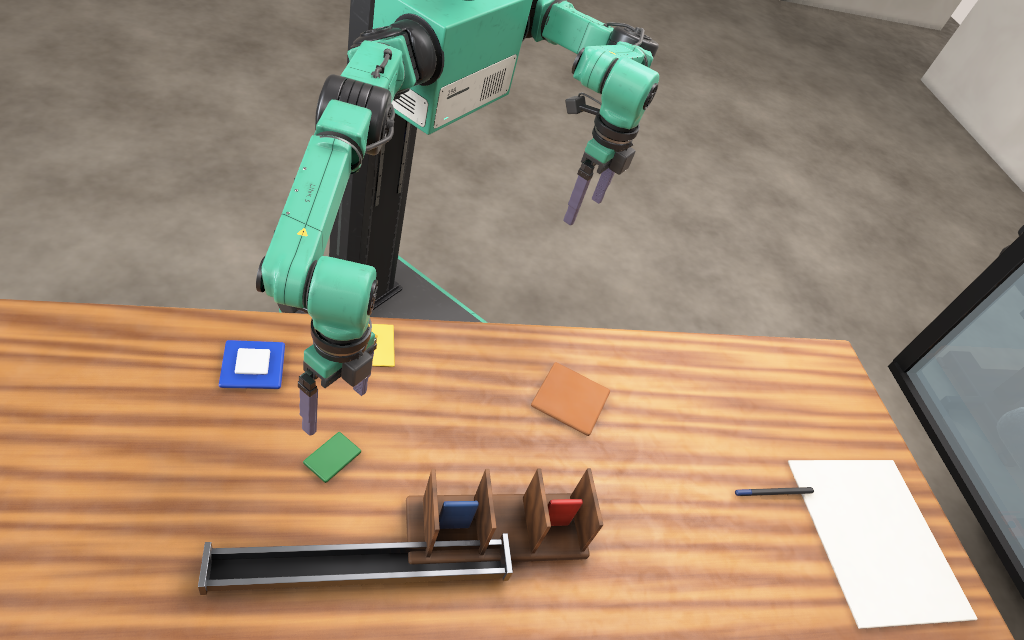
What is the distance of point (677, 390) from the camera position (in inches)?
49.93

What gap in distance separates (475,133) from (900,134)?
2.521 meters

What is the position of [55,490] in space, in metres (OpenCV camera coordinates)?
(-0.592, 0.221, 0.912)

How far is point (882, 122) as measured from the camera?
398.3 centimetres

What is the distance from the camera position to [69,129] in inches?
96.94

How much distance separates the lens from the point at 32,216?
2.175 m

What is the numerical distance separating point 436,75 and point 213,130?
1.774 meters

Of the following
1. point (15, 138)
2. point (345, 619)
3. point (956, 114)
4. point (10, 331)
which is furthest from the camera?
point (956, 114)

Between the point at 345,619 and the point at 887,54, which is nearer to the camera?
the point at 345,619

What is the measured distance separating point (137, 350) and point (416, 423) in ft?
1.439

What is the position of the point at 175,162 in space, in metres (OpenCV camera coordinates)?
(-1.185, -0.555, 2.474)

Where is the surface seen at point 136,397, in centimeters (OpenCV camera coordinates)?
(-54.6, 11.3, 102.2)

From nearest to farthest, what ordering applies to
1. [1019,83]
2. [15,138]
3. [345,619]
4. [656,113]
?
1. [345,619]
2. [15,138]
3. [656,113]
4. [1019,83]

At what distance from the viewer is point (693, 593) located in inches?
40.10

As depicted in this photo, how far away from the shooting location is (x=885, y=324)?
2.784 meters

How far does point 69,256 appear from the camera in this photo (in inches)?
82.97

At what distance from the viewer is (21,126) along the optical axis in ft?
7.935

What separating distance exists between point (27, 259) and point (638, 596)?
2.011 m

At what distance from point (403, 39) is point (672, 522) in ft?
2.807

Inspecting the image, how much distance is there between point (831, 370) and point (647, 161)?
1.950 metres

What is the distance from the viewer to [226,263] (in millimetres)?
2227

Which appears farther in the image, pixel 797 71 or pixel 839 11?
pixel 839 11

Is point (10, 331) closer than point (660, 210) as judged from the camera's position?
Yes
